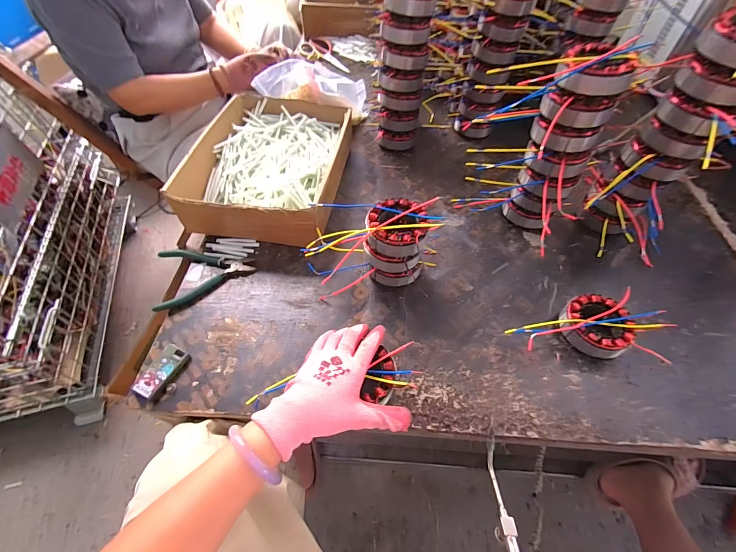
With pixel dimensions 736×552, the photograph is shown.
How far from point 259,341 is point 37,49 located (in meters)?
1.039

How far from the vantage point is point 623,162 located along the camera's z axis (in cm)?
51.5

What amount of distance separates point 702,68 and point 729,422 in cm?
43.0

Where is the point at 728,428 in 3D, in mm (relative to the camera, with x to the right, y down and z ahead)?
(435, 184, 405)

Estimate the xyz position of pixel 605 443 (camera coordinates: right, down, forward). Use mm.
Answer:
(279, 197, 394)

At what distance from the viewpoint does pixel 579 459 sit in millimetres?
708

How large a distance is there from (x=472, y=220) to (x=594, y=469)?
0.578m

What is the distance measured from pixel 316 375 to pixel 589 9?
0.769 metres

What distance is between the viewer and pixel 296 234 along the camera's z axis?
0.523m

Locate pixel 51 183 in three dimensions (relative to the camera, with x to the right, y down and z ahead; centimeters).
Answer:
(-82.9, -24.1, 87.5)

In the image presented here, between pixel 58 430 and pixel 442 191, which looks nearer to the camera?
pixel 442 191

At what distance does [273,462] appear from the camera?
1.012 ft

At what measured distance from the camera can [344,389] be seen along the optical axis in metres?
0.351

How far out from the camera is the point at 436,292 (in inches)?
20.22

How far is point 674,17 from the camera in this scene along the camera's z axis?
72.7cm

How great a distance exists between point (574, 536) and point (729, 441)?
21.49 inches

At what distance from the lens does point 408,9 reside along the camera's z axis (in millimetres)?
550

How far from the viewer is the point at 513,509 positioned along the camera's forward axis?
2.450ft

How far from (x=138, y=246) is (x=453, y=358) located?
1.290 metres

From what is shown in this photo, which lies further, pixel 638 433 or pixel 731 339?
pixel 731 339

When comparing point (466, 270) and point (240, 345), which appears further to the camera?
point (466, 270)

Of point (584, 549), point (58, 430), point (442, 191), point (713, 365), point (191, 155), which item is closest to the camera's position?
point (713, 365)

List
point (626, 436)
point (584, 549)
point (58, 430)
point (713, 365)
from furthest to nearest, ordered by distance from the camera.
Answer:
1. point (58, 430)
2. point (584, 549)
3. point (713, 365)
4. point (626, 436)
